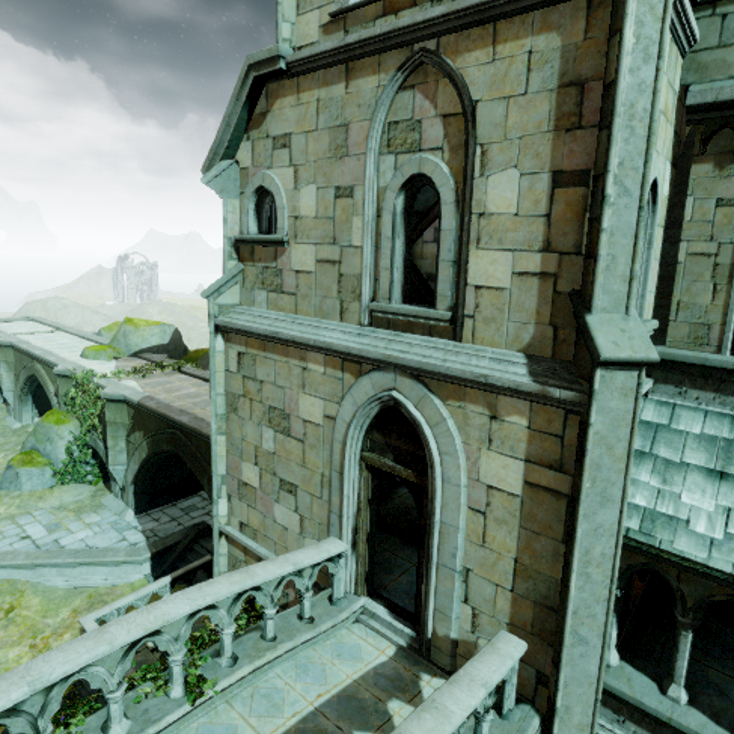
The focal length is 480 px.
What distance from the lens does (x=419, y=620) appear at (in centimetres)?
757

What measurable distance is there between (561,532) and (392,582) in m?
4.20

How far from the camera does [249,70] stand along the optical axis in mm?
8260

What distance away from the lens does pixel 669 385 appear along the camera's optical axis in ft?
22.9

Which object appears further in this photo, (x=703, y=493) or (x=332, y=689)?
(x=332, y=689)

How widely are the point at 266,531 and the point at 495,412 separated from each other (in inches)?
235

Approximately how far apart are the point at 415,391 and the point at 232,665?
4291 millimetres

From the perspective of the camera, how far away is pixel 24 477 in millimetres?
21916

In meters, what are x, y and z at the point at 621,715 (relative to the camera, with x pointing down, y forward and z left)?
(5.04, 7.02, -3.73)

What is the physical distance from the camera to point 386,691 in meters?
6.96

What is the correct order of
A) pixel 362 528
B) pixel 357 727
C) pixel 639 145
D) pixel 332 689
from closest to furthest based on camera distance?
pixel 639 145 < pixel 357 727 < pixel 332 689 < pixel 362 528

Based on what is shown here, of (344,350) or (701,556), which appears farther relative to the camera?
(344,350)

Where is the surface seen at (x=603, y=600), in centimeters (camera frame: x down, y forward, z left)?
(275, 565, -282)

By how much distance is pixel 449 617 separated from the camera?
7.06 metres

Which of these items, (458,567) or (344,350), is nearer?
(458,567)

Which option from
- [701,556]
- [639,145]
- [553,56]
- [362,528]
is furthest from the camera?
[362,528]

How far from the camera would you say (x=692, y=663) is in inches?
329

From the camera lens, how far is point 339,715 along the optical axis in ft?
21.2

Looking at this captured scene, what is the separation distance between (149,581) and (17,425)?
17874mm

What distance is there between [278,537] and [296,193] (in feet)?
21.3

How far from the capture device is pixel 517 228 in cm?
576

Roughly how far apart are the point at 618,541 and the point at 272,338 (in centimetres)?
633

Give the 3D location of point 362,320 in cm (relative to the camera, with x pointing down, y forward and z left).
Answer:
(-76, 770, 5)
